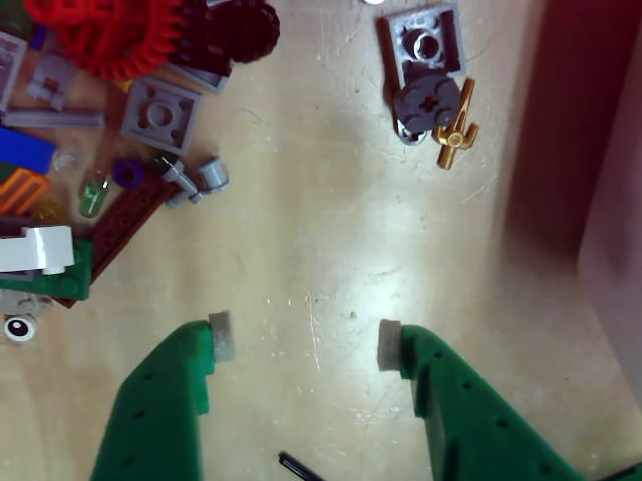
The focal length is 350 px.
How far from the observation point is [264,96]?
0.092 m

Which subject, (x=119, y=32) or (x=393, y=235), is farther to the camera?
(x=393, y=235)

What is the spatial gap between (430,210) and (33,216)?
0.367ft

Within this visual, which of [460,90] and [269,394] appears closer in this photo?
[460,90]

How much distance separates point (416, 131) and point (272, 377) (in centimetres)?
9.5

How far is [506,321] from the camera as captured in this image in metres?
0.123

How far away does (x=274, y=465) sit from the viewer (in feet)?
0.470

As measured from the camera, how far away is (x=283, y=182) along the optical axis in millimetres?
101

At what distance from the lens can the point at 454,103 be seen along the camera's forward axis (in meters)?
0.089

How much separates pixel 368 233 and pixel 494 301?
5.1cm

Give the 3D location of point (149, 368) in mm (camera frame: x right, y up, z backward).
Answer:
(-43, -31, -89)

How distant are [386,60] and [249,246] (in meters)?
0.064

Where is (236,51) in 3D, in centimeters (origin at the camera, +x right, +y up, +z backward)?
(-2.0, 4.7, -8.4)

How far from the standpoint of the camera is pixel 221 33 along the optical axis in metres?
0.082

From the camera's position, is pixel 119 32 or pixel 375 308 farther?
pixel 375 308

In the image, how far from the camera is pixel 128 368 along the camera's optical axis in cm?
12.0

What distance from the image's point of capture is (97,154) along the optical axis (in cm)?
9.3

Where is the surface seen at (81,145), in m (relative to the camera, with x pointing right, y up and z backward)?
(-0.063, 0.026, -0.092)

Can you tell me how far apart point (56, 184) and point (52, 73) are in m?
0.028

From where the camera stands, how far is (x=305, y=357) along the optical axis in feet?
0.407

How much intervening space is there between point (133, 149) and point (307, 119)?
0.155ft
